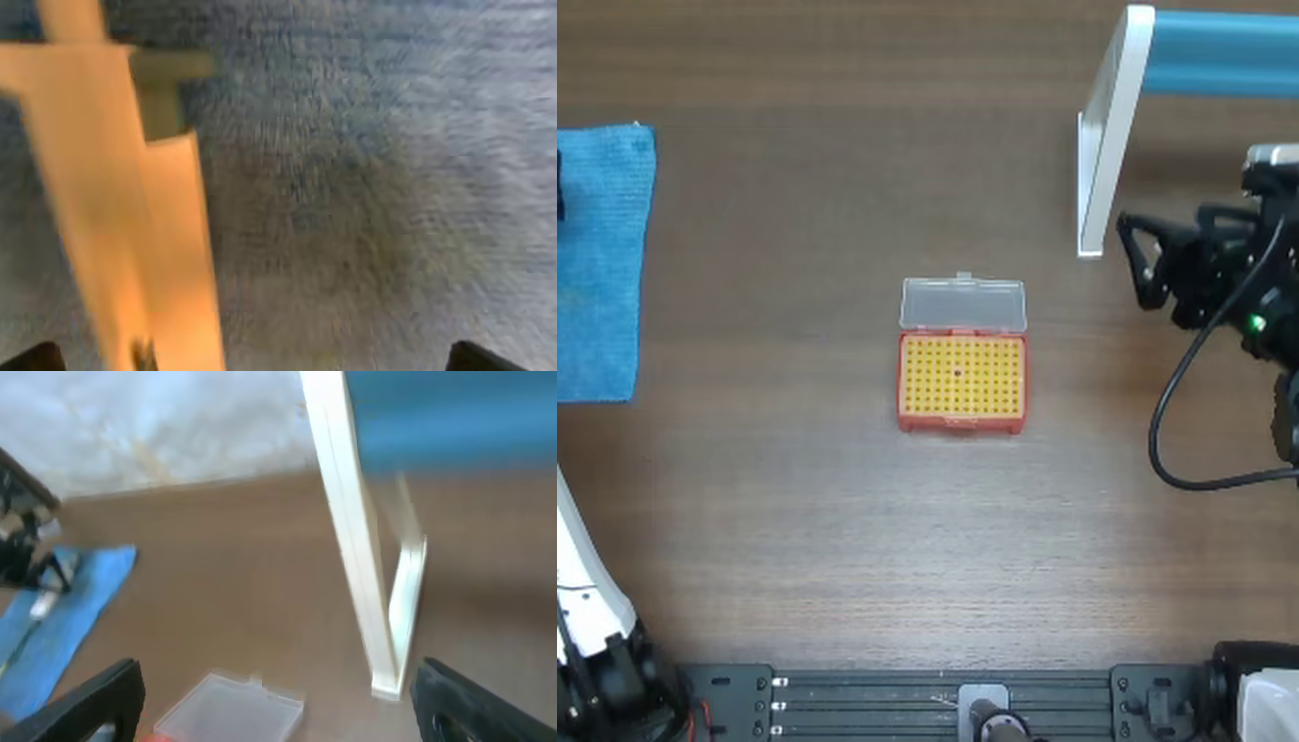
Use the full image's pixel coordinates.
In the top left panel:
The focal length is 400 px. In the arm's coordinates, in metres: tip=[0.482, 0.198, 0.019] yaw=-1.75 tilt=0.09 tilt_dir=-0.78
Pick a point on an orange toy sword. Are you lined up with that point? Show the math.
Orange toy sword: at (126, 220)
Going straight down, the gripper lands at: (247, 307)
Error right in the picture ≈ -0.029 m
Error up in the picture ≈ 0.034 m
Picture right, in the arm's axes = (cos(yaw), sin(yaw)) = (cos(-1.75), sin(-1.75)) = (-0.178, -0.984)
Picture up, in the arm's axes = (-sin(yaw), cos(yaw)) = (0.984, -0.178)
Move = error right × picture right + error up × picture up = -0.029 × (-0.178, -0.984) + 0.034 × (0.984, -0.178) = (0.039, 0.022) m
Target = tip + move = (0.482, 0.198) + (0.039, 0.022) = (0.521, 0.220) m
Distance to move = √(0.039² + 0.022²) = 0.045 m
Lined up (within 0.02 m)? 0.045 ≥ 0.02, so no
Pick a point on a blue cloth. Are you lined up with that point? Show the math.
Blue cloth: at (412, 183)
Going straight down, the gripper lands at: (247, 307)
Error right in the picture ≈ 0.044 m
Error up in the picture ≈ 0.038 m
Picture right, in the arm's axes = (cos(yaw), sin(yaw)) = (cos(-1.75), sin(-1.75)) = (-0.178, -0.984)
Picture up, in the arm's axes = (-sin(yaw), cos(yaw)) = (0.984, -0.178)
Move = error right × picture right + error up × picture up = 0.044 × (-0.178, -0.984) + 0.038 × (0.984, -0.178) = (0.030, -0.050) m
Target = tip + move = (0.482, 0.198) + (0.030, -0.050) = (0.512, 0.148) m
Distance to move = √(0.030² + (-0.050)²) = 0.058 m
Lined up (within 0.02 m)? 0.058 ≥ 0.02, so no
